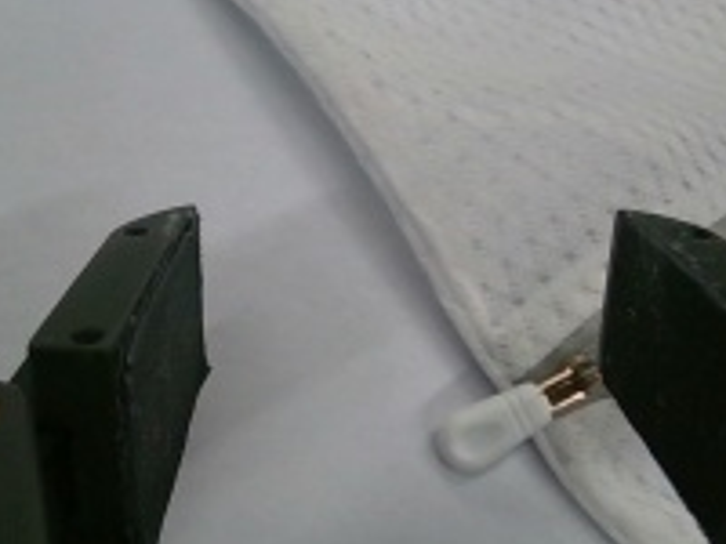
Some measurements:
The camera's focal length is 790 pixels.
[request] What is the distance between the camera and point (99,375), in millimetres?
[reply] Approx. 72 millimetres.
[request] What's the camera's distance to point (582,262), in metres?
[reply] Approx. 0.166 metres.
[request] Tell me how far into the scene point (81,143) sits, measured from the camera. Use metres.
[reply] Approx. 0.139 metres.
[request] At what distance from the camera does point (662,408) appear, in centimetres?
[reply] Approx. 9.3 centimetres.
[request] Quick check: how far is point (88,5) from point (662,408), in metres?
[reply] Approx. 0.125 metres.
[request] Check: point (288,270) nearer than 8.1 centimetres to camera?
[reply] No.
